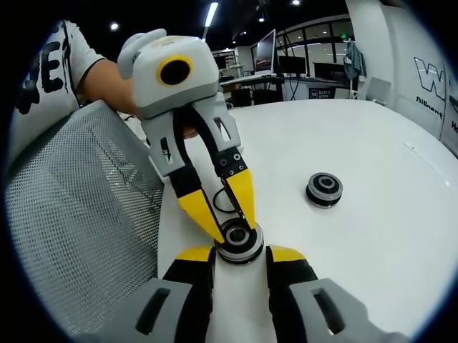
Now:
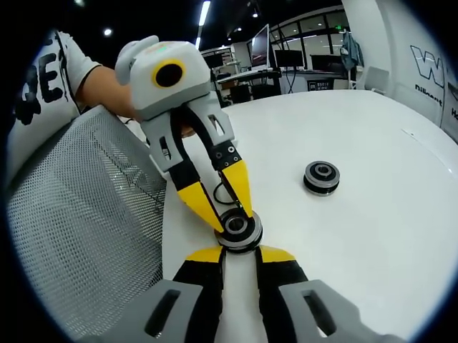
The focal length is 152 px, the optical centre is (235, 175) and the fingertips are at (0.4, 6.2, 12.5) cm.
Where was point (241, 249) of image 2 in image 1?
[242, 260]
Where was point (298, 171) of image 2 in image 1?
[300, 181]
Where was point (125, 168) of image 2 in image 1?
[122, 165]
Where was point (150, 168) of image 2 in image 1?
[148, 169]
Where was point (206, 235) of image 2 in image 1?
[205, 243]
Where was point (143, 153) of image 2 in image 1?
[141, 152]
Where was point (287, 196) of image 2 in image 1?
[289, 206]
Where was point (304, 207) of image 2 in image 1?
[306, 219]
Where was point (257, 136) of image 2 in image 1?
[260, 143]
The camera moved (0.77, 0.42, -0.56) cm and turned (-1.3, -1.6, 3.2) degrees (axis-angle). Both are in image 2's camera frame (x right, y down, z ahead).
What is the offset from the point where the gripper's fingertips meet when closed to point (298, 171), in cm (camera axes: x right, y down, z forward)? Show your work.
In image 1: (300, 181)
Lens distortion: small
With the camera's turn undone = (300, 181) rotated by (1.3, 1.6, -3.2) degrees = (305, 174)
Shift in x = 305 − 298 = 7 px, too small to triangulate
Depth ≈ 18.6 cm
Right of the camera ≈ 8.1 cm
Down from the camera ≈ -0.6 cm
From the fingertips = (right, down, depth) − fingertips = (8.1, -0.6, 18.6) − (0.4, 6.2, 12.5) = (7.7, -6.8, 6.1) cm
If I closed now, would that point be between the fingertips? no
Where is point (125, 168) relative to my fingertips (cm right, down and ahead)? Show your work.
In image 1: (122, 165)
Lens distortion: too large to triangulate
Depth ≈ 18.3 cm
Right of the camera ≈ -16.5 cm
Down from the camera ≈ -1.1 cm
From the fingertips = (right, down, depth) − fingertips = (-16.5, -1.1, 18.3) − (0.4, 6.2, 12.5) = (-16.9, -7.3, 5.8) cm
If I closed now, would that point be between the fingertips? no
